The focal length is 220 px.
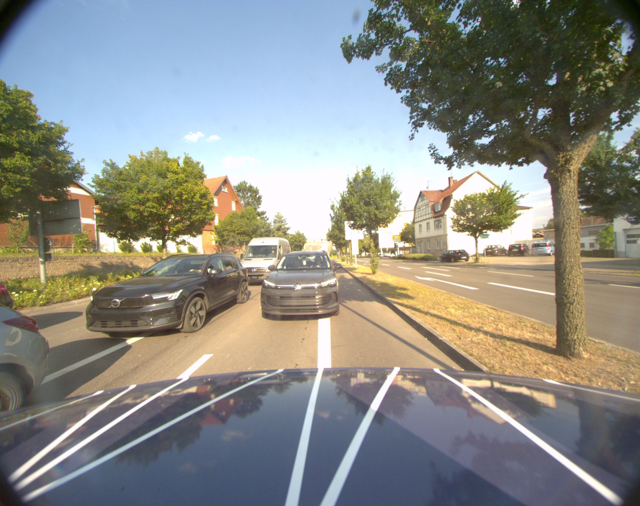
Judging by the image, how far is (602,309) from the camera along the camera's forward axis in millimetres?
5692

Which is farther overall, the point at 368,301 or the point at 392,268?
the point at 392,268

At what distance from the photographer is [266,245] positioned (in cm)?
1238

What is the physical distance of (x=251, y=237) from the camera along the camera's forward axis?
1033 inches

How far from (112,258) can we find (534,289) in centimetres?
2773

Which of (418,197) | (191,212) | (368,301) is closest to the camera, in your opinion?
(368,301)

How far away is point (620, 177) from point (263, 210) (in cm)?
4180

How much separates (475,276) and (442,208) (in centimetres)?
2448

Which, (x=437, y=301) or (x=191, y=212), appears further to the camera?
(x=191, y=212)

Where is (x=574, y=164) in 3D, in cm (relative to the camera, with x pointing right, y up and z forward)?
(268, 96, 238)

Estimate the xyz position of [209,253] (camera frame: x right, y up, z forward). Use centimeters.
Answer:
(-1642, 26, 3290)

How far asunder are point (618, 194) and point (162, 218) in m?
24.9

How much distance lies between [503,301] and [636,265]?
53.4 feet

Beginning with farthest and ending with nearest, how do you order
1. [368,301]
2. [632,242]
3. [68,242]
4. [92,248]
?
[632,242] → [92,248] → [68,242] → [368,301]

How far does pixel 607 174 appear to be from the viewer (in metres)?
10.9

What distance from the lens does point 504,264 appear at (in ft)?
65.5

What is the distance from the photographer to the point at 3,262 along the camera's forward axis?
1353cm

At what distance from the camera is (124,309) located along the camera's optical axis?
12.3 feet

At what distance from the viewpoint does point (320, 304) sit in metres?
4.67

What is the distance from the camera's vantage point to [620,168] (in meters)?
11.2

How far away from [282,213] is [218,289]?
160 feet

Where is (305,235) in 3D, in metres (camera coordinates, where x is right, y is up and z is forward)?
(-3.60, 4.64, 50.85)

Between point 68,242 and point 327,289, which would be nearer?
point 327,289
